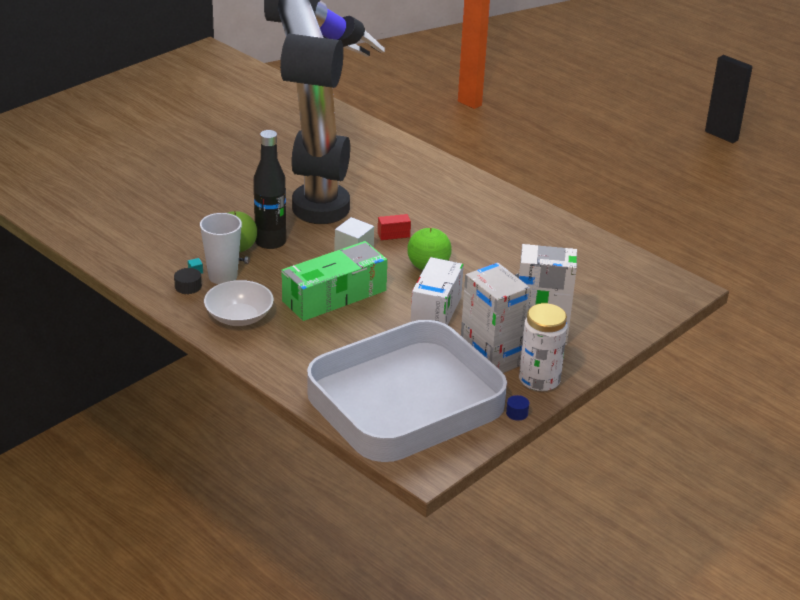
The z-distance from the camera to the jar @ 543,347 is 7.7 ft.
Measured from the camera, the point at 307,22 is 8.8 ft away.
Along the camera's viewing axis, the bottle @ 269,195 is 8.7 ft out.
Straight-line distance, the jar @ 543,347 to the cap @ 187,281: 2.2 ft.
